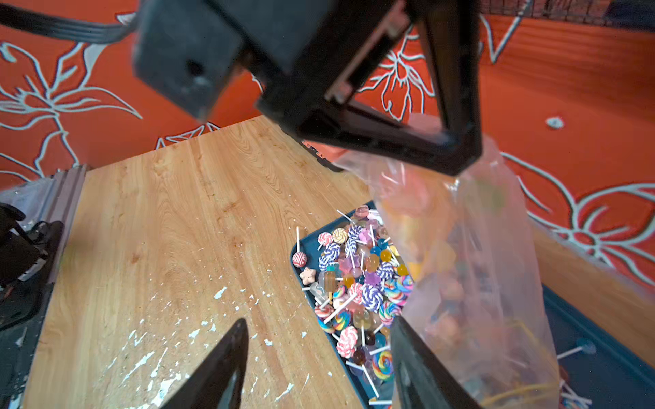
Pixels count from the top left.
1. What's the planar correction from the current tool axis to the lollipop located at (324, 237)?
0.3 cm to the right, 13.5 cm down
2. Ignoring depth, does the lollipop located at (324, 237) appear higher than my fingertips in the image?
yes
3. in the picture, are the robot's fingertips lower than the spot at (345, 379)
no
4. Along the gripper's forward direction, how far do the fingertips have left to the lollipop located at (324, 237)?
25.2 cm
